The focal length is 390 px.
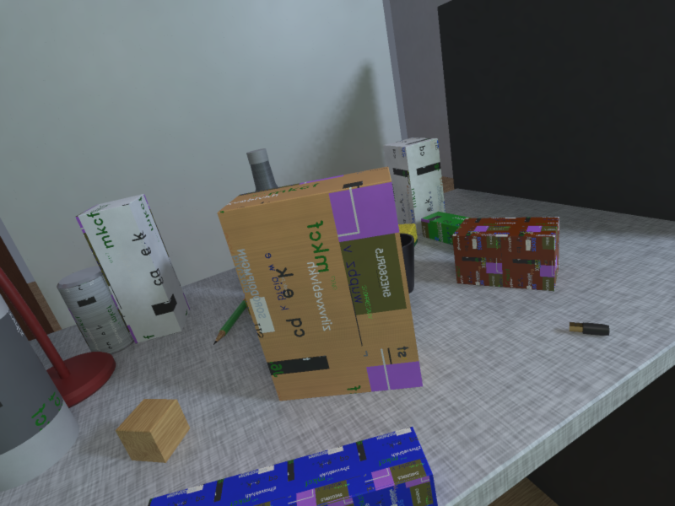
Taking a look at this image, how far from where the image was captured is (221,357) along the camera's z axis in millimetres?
506

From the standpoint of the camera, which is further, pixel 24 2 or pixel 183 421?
pixel 24 2

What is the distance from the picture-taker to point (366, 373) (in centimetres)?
38.3

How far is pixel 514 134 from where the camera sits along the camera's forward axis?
31.56 inches

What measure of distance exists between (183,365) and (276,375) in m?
0.181

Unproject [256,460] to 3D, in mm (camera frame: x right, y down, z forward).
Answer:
(-72, 184, 344)

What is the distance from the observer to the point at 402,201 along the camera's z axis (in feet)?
2.567

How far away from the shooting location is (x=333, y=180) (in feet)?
1.165

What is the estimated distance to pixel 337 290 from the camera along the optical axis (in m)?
0.349

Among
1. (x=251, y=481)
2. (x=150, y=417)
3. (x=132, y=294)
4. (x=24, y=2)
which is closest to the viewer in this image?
(x=251, y=481)

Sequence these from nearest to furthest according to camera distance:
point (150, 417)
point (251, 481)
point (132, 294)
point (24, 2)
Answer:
point (251, 481) → point (150, 417) → point (132, 294) → point (24, 2)

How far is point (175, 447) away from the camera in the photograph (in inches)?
14.74

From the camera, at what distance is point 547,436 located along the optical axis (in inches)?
12.18

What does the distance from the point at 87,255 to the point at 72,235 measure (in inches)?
2.14

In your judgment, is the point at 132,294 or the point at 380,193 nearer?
the point at 380,193

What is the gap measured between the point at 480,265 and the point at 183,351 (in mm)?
428

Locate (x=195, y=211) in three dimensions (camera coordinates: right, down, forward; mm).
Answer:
(-361, -106, 979)

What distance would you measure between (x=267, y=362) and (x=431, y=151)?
1.681ft

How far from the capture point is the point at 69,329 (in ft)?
2.252

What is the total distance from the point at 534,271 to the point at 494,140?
1.515 ft

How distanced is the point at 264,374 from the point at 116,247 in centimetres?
27.8

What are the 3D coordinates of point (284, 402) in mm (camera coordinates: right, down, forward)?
(-55, 157, 404)

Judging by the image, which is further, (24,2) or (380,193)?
(24,2)
